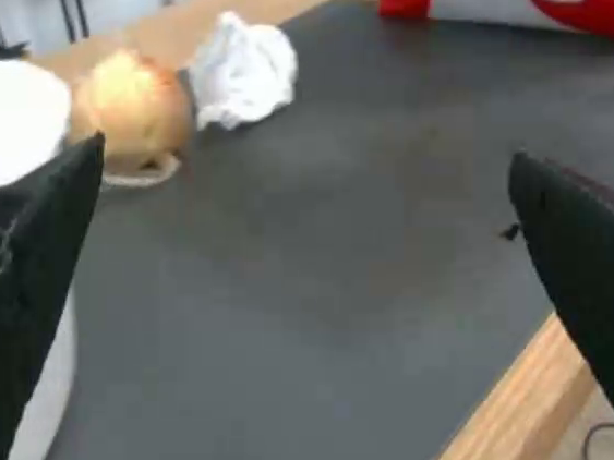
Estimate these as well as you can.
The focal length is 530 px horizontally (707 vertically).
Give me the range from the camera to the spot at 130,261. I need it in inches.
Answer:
~11.5 inches
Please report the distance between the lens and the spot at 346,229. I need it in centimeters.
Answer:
~29.1 centimeters
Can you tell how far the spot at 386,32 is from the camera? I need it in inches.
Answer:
~20.8 inches
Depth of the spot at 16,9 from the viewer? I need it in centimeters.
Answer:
~246.2 centimeters
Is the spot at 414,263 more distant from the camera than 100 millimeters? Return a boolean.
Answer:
true
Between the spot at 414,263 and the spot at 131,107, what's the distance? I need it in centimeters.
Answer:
~19.7 centimeters
